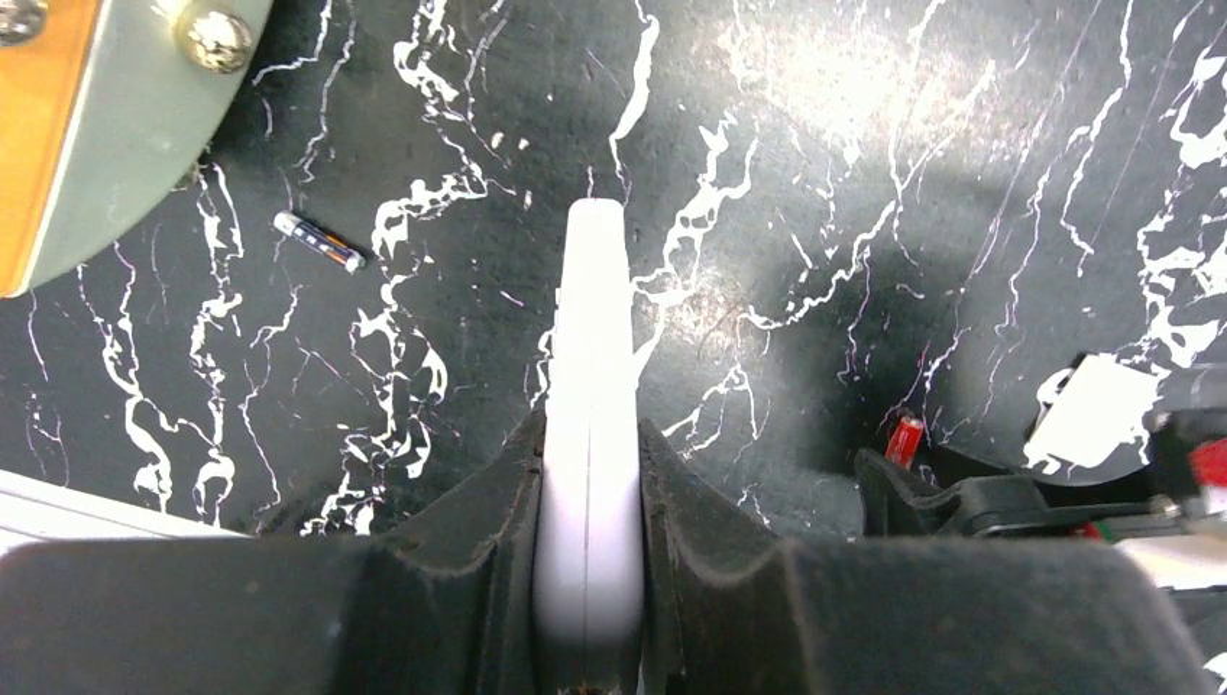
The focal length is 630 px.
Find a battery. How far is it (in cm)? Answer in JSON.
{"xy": [291, 225], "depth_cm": 29.0}
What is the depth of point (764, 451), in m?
0.314
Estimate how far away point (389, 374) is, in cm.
32.1
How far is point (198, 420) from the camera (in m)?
0.344
